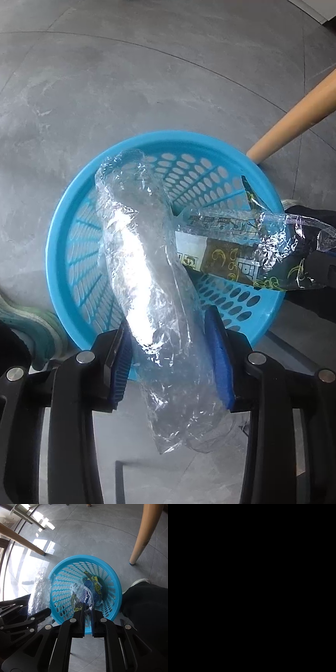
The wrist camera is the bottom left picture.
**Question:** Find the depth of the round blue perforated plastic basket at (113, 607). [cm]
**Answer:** 24.3cm.

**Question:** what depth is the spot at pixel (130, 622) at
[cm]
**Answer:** 43.1cm.

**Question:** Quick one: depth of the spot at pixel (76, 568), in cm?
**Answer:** 32.8cm.

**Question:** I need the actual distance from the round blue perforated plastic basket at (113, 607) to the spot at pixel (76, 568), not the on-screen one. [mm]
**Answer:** 209mm.

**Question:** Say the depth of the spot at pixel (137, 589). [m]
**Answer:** 0.263m.

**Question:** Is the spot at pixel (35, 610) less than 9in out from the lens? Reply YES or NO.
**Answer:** YES.

